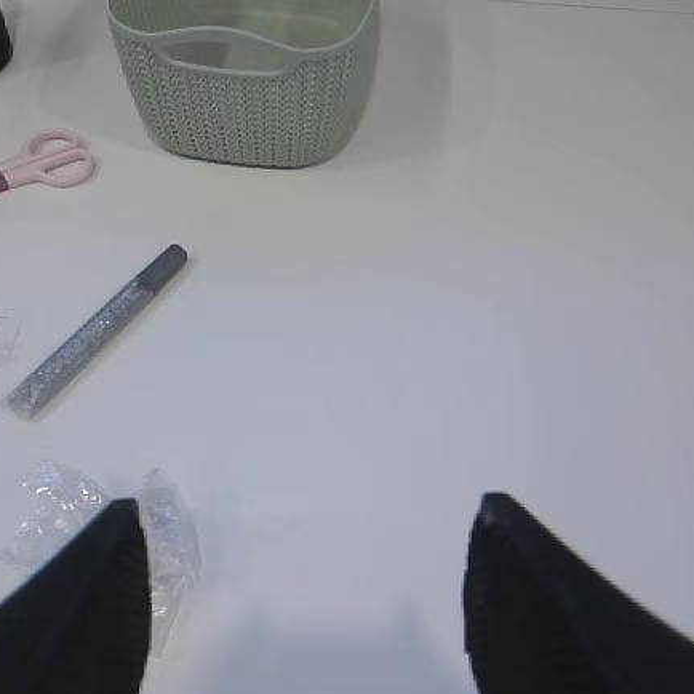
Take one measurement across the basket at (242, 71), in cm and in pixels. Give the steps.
Actual span ≈ 14.6 cm
Opposite edges: (127, 84), (371, 84)
Apparent span = 371 - 127 = 244 px
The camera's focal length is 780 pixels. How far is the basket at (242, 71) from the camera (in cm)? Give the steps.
Depth = focal length × actual span / apparent span = 780 × 14.6 / 244 = 46.7 cm
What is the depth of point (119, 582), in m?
0.10
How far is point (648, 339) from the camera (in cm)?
42.3
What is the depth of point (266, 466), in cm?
37.1
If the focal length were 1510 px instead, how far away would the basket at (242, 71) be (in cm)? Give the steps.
Depth = focal length × actual span / apparent span = 1510 × 14.6 / 244 = 90.4 cm
